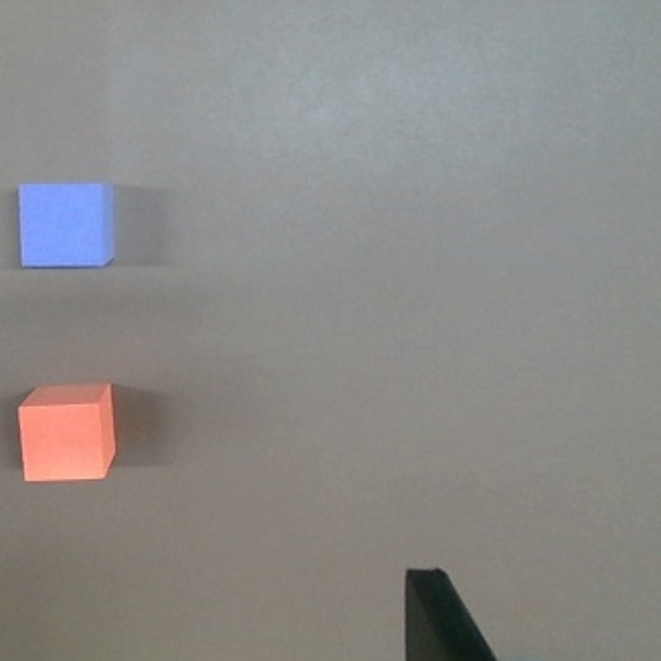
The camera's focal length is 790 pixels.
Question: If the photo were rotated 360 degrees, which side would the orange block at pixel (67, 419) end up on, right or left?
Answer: Left

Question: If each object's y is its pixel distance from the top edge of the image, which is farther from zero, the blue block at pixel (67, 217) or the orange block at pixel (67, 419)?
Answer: The orange block

